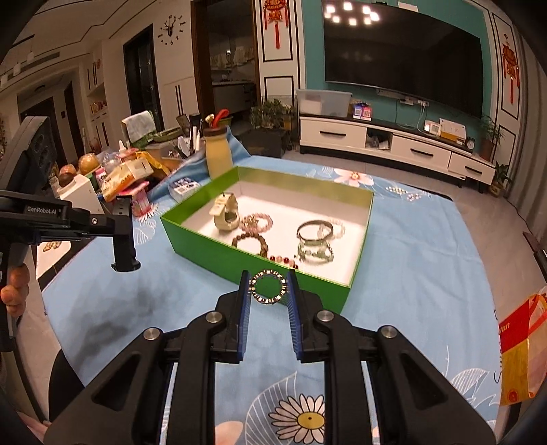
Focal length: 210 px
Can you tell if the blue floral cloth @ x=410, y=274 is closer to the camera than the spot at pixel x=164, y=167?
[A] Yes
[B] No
[A]

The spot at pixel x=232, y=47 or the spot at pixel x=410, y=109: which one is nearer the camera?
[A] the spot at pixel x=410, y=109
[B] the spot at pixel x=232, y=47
[A]

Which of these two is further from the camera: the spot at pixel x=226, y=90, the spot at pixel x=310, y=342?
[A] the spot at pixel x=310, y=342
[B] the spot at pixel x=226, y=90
[B]

